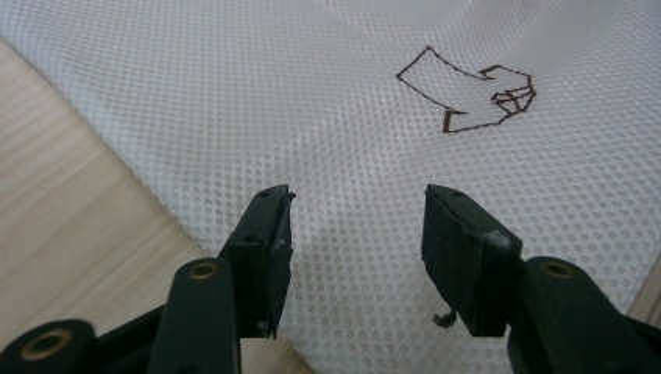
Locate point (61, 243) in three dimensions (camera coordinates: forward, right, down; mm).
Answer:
(128, -103, 22)

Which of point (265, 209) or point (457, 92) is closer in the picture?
point (265, 209)

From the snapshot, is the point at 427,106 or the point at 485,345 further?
the point at 427,106

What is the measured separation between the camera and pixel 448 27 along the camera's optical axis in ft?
0.667

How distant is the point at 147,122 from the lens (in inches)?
6.15

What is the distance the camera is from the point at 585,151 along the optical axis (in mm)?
161

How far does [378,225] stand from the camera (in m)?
0.139

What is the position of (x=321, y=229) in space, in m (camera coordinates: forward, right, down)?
(0.137, -0.004, 0.017)

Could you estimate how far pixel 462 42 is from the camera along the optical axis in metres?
0.198

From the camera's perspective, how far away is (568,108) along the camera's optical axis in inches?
6.94

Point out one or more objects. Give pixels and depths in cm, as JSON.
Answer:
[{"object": "arrow", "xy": [468, 97], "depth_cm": 17.9}]

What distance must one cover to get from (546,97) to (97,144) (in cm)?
22.4

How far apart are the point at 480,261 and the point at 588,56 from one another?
195 millimetres

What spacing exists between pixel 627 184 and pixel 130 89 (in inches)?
9.23

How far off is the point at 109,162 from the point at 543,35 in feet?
0.810

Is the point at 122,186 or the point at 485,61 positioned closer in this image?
the point at 122,186

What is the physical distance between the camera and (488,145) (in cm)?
16.5

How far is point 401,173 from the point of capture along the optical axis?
0.506ft
